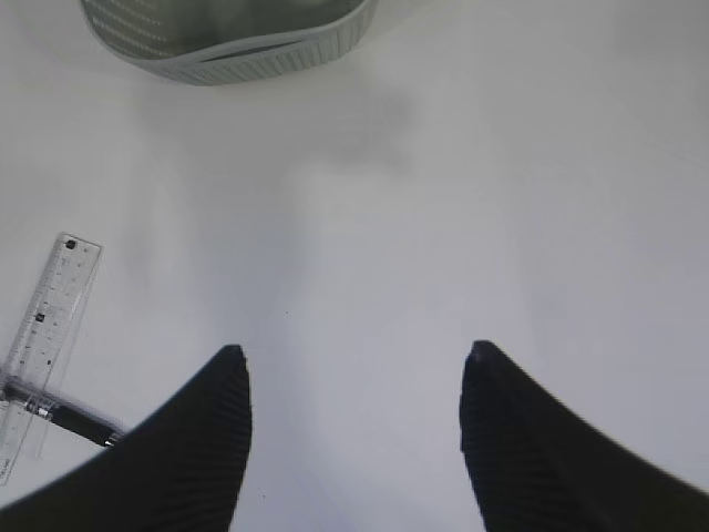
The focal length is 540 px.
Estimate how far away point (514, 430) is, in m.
0.087
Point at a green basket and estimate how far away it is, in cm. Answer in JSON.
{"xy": [234, 45], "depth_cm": 24.4}
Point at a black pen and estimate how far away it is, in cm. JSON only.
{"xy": [67, 419], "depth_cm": 34.8}
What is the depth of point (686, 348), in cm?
33.6
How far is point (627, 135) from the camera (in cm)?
33.4
